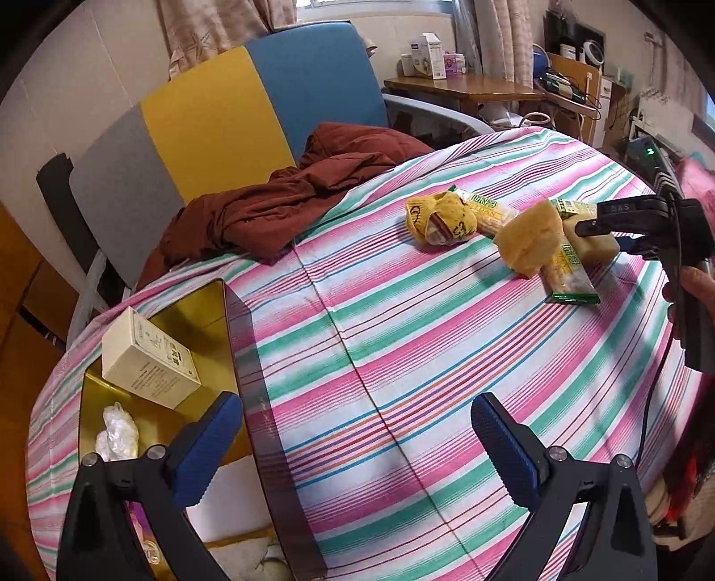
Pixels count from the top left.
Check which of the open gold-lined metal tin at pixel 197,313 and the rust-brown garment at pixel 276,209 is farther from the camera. rust-brown garment
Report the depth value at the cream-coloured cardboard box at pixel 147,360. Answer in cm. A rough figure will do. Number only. 18
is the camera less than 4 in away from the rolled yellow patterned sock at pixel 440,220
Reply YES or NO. NO.
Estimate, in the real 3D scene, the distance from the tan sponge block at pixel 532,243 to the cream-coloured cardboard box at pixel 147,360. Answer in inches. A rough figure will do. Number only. 14
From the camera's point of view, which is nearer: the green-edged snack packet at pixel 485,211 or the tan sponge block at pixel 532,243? tan sponge block
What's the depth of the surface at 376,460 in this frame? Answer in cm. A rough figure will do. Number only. 18
